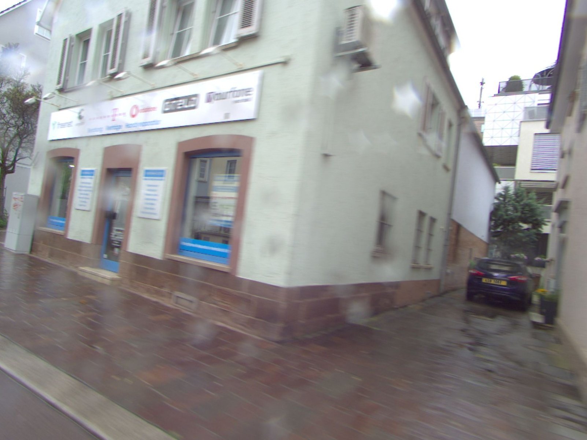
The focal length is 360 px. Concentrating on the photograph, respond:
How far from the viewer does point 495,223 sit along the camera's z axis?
83.6ft

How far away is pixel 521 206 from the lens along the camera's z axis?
20.1 m

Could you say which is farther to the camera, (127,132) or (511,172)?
(511,172)

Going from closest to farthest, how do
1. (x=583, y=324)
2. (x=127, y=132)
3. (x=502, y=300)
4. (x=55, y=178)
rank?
1. (x=583, y=324)
2. (x=127, y=132)
3. (x=55, y=178)
4. (x=502, y=300)

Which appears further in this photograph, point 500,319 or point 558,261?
point 558,261

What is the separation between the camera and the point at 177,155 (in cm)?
630

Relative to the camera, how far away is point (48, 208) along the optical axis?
30.5ft

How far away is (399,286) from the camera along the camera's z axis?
28.0 ft

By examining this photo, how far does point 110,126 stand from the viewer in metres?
7.62

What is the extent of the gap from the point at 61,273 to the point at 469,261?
51.8 feet

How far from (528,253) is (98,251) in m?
23.8

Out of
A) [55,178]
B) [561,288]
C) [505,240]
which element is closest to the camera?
[561,288]

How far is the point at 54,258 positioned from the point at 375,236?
739 cm

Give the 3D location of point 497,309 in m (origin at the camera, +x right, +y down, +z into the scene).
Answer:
(6.28, 2.66, 11.17)

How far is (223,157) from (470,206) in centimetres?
1284

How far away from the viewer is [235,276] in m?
5.24

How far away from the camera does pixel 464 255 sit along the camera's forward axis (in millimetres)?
15298

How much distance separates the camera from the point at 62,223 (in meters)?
8.83

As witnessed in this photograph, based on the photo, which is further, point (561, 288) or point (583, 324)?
point (561, 288)

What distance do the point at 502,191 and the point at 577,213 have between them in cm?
2027

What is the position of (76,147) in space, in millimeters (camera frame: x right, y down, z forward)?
(-5076, -1628, 8462)

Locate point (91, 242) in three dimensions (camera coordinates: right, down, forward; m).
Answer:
(-4.26, 0.45, 7.57)

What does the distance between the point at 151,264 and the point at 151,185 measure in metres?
1.40
